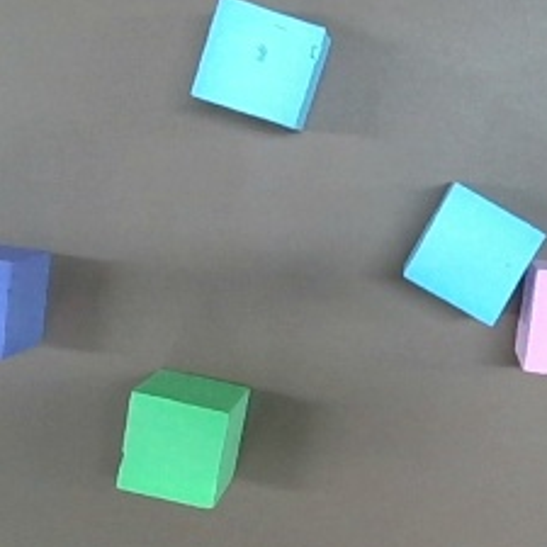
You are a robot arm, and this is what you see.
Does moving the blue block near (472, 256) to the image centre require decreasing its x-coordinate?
yes
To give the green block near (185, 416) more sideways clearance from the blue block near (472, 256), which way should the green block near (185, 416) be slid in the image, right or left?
left
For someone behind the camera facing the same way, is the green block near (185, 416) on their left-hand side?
yes
